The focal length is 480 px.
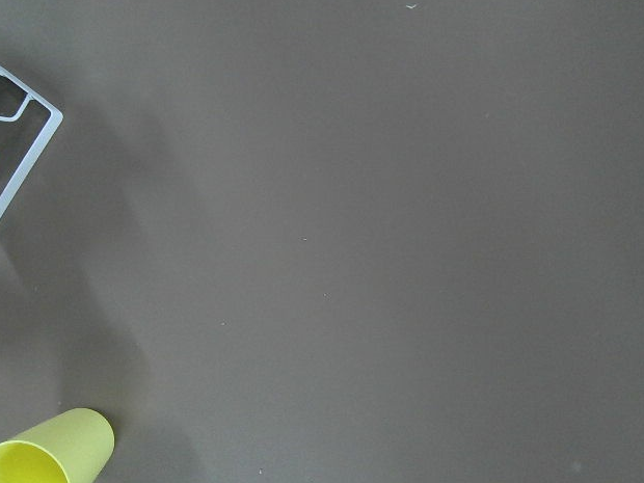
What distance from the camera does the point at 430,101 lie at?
374mm

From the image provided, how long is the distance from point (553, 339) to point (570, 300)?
0.033 meters

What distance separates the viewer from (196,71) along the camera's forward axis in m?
0.387

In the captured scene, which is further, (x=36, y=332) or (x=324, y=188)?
(x=36, y=332)

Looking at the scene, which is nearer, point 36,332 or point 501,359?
point 501,359

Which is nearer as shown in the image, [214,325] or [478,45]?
[478,45]

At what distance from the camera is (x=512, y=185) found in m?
0.374

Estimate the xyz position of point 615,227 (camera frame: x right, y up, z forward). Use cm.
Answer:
(22.6, 1.0, 37.0)

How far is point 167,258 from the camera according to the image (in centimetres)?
40.1

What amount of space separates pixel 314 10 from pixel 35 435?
14.94 inches

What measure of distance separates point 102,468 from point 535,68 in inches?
18.58

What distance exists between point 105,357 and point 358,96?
0.996 ft

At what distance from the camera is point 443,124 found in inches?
14.74

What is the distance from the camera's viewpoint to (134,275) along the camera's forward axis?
0.404 meters

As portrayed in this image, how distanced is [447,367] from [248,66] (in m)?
0.287

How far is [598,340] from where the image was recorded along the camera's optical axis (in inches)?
14.90

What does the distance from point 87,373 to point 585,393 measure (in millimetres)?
413

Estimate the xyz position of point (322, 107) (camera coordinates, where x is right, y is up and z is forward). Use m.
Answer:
(0.000, 0.105, 0.381)

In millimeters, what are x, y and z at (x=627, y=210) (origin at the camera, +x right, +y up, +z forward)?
(234, 24, 369)

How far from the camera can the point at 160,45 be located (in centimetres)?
38.7

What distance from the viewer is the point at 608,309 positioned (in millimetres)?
376
